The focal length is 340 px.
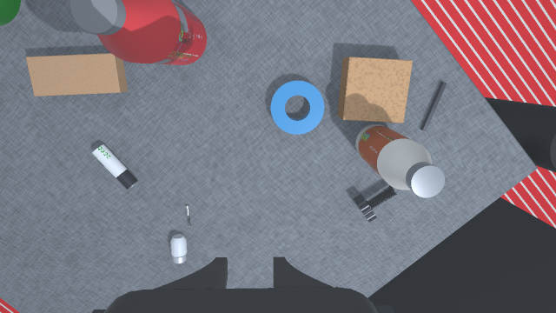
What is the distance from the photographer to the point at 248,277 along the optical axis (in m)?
0.506

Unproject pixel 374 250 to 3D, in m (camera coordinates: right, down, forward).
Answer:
(0.143, 0.139, 0.497)

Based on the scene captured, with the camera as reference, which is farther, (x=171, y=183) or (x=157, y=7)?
(x=171, y=183)

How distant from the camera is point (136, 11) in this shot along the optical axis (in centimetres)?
24.6

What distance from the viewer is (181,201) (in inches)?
18.68

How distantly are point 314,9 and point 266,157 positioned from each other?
0.197m

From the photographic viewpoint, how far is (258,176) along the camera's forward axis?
467 mm

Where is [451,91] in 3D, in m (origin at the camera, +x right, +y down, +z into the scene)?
(0.227, -0.085, 0.441)

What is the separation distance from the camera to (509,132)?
1.494ft

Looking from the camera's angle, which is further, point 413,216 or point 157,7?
point 413,216

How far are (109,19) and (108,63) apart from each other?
0.208 meters

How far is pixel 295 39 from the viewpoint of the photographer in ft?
1.385

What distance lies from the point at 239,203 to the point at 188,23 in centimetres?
24.7

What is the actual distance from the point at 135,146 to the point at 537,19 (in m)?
1.485

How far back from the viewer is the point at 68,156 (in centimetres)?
45.6

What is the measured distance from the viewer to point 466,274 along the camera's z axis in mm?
691

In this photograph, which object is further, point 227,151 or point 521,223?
point 521,223
